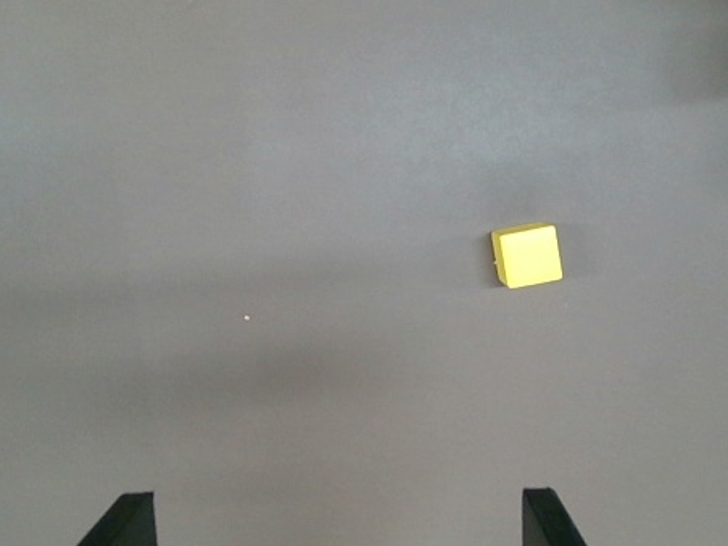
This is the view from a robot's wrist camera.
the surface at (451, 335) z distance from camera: 60.2 centimetres
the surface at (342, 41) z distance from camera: 56.8 centimetres
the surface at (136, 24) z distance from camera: 57.3 centimetres
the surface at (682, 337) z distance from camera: 59.2 centimetres
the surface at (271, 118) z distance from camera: 58.0 centimetres
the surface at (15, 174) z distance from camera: 59.7 centimetres
